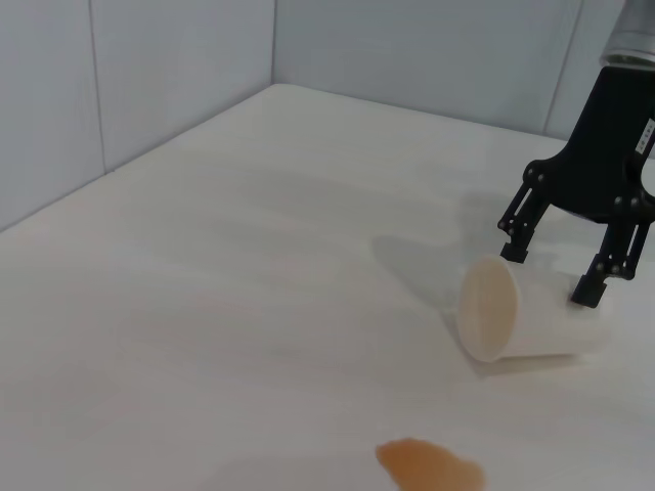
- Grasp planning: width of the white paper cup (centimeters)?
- 5.6 cm
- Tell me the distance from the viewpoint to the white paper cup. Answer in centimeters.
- 39.7 cm
